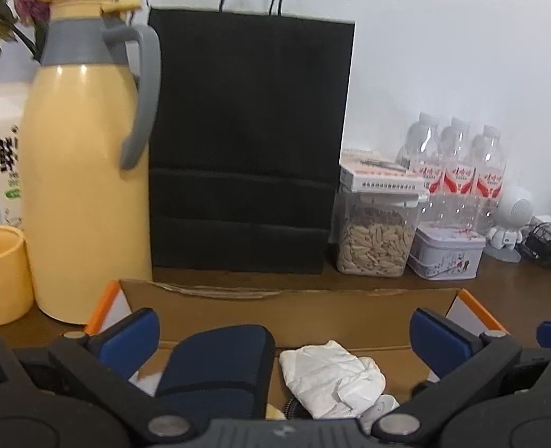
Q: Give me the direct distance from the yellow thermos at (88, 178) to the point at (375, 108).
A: 43.8 cm
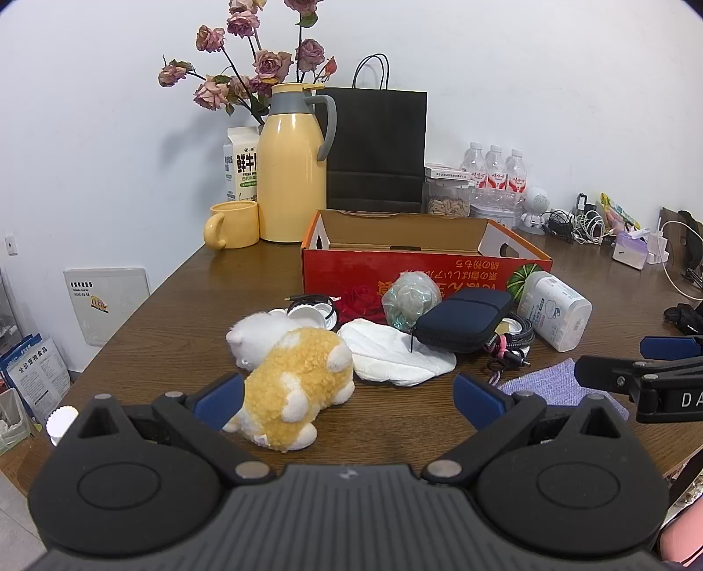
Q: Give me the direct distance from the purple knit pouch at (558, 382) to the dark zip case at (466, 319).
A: 11.7 cm
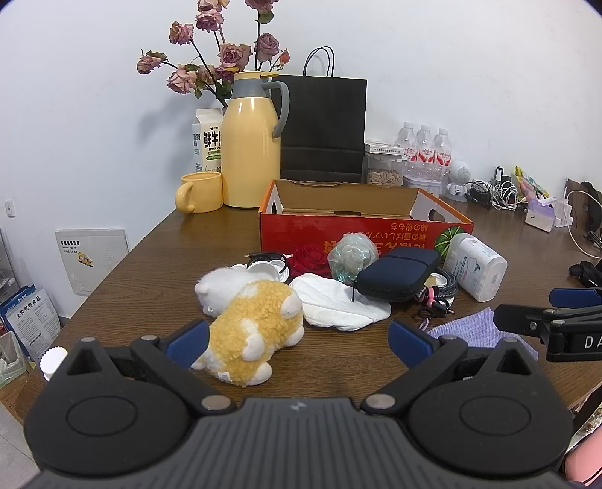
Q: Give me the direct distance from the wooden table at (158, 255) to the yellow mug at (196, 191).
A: 21.4 cm
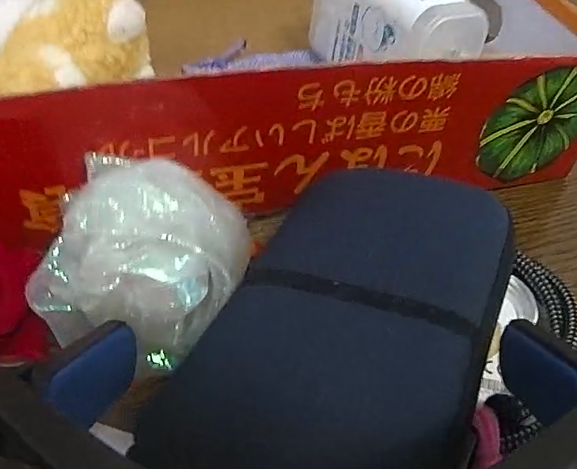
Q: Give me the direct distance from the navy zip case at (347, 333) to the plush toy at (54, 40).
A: 16.0 cm
